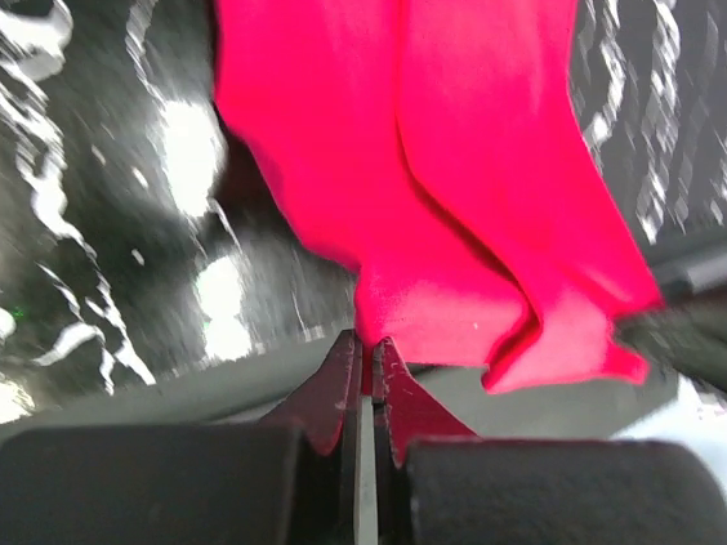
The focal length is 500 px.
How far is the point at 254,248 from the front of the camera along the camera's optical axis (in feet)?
0.710

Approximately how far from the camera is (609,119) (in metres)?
0.301

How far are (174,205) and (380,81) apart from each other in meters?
0.099

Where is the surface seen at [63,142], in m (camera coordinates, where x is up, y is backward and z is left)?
(0.045, -0.175, 0.103)

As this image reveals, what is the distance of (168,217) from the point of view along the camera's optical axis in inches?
7.75

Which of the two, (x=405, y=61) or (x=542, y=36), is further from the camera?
(x=542, y=36)

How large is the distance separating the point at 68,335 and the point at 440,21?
0.197 meters

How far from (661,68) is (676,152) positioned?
6.0cm

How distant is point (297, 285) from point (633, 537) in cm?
20.6

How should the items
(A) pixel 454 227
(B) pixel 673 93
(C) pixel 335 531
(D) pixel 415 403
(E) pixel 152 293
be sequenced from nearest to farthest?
(C) pixel 335 531 < (D) pixel 415 403 < (E) pixel 152 293 < (A) pixel 454 227 < (B) pixel 673 93

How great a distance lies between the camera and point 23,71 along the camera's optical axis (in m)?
0.166

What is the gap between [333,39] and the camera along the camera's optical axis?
0.202m

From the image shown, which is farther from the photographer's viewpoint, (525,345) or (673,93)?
(673,93)

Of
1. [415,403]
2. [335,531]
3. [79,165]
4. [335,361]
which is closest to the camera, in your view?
[335,531]

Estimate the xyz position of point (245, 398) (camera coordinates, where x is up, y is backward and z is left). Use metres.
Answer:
(-0.058, -0.230, 0.054)

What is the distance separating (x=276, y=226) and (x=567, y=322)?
0.429ft

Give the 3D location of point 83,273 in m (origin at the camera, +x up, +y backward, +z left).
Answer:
(-0.001, -0.187, 0.104)

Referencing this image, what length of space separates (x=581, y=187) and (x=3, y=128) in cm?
23.1

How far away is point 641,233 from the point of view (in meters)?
0.344

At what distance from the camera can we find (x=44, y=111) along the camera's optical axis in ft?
0.560

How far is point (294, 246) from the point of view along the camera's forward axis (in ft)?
0.738

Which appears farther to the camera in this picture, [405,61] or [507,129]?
[507,129]

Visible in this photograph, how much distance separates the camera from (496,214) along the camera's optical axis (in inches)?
9.00
